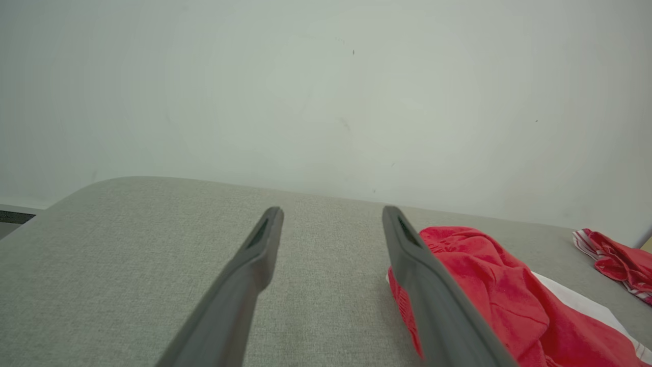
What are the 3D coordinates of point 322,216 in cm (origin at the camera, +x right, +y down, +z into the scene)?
(-0.3, 5.5, 35.0)

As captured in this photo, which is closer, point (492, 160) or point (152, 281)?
point (152, 281)

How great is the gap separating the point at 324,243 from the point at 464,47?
580 millimetres

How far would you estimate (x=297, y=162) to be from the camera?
657 mm

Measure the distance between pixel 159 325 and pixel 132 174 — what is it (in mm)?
589

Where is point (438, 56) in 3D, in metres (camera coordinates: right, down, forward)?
(0.267, -0.285, 0.581)

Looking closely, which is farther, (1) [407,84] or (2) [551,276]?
(1) [407,84]

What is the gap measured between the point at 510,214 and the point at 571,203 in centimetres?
24.1

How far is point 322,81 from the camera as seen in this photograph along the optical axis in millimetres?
578

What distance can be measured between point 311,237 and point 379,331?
4.93 inches

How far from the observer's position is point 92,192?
32.9 cm

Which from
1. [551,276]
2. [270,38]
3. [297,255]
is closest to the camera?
[297,255]

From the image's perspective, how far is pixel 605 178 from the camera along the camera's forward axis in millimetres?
796

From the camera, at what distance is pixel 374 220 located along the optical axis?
1.191 feet

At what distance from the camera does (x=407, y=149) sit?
0.68 metres

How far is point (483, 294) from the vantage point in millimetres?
171

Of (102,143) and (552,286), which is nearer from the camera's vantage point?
(552,286)

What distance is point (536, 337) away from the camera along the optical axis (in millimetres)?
169

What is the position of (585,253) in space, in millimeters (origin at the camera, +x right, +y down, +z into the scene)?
(463, 133, 422)

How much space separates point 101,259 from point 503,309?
0.34 meters

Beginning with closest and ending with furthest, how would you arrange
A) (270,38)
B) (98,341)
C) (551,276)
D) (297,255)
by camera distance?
(98,341), (297,255), (551,276), (270,38)

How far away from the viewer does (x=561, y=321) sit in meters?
0.19

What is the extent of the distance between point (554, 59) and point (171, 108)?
0.95 metres
